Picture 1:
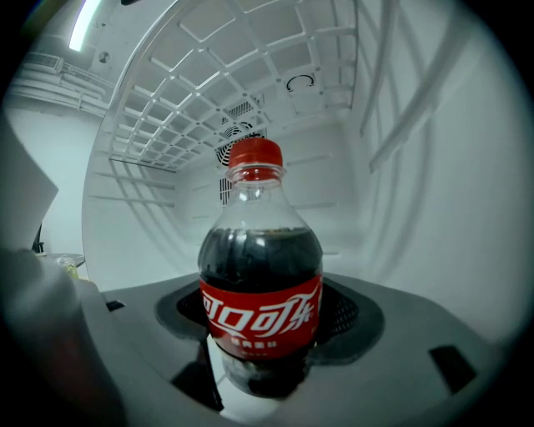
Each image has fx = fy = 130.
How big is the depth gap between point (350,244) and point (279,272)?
approximately 0.058 m
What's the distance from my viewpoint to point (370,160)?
approximately 0.102 m
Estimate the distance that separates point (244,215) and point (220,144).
approximately 0.172 m
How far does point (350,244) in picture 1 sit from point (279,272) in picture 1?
approximately 0.109 m
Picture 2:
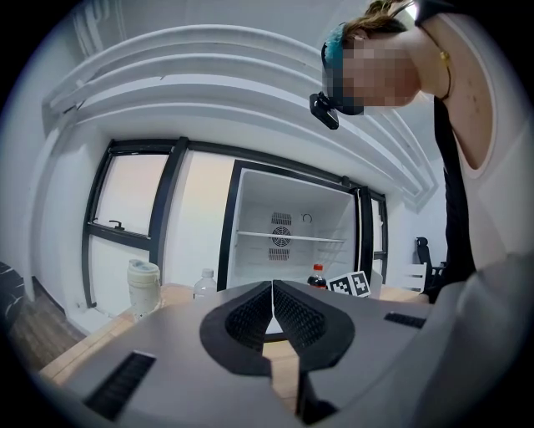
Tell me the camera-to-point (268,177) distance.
approximately 0.323 m
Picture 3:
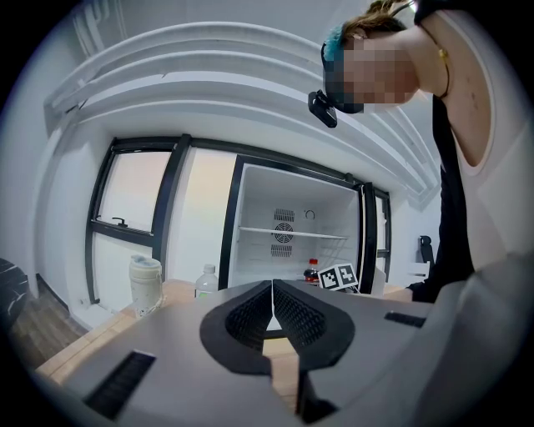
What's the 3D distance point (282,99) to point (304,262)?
approximately 1.113 m
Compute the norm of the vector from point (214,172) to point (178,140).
approximately 0.466 m
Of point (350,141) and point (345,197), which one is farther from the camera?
point (350,141)
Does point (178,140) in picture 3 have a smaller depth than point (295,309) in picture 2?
no
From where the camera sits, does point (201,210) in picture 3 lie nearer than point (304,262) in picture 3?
no
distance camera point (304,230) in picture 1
approximately 0.096 m
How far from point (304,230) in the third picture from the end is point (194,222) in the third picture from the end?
approximately 0.235 m
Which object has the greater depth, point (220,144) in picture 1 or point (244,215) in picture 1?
point (220,144) in picture 1
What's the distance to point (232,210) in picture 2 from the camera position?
approximately 0.277 m
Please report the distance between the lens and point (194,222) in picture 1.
approximately 0.244 m
